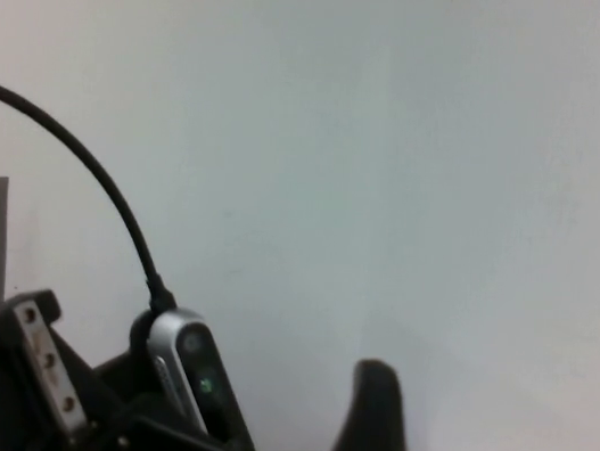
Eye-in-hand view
### So how far away from us is pixel (14, 141) in this picture?
977 millimetres.

### Find the distance between pixel (261, 141) and the camera.
994 millimetres or so.

### Work out how far pixel (355, 322) is from the camera's viewpoint.
Depth: 1023 millimetres.

### distance from pixel (14, 141) to pixel (261, 141)?
Around 347 millimetres, point to point.

### Please report the distance between the lens and pixel (336, 382).
About 1032 millimetres from the camera.

### What's the range from the camera to pixel (348, 24)?
It's about 980 millimetres away.

### From the viewpoint of this shot, is pixel (428, 227) under 2000 millimetres away? Reply YES or NO.
YES

### Does pixel (303, 223) sit beyond the 2000 millimetres mark from the camera? Reply YES or NO.
NO

